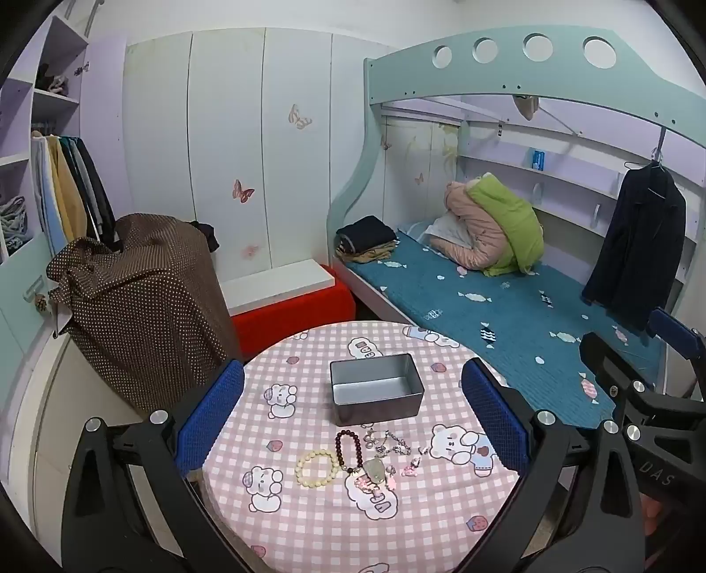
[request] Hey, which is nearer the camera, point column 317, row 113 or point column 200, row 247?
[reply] point column 200, row 247
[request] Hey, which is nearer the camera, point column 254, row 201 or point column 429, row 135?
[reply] point column 254, row 201
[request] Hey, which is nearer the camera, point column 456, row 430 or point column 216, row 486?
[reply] point column 216, row 486
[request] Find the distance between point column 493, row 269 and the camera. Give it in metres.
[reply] 1.4 metres
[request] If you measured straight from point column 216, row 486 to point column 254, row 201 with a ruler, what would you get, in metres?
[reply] 1.4 metres
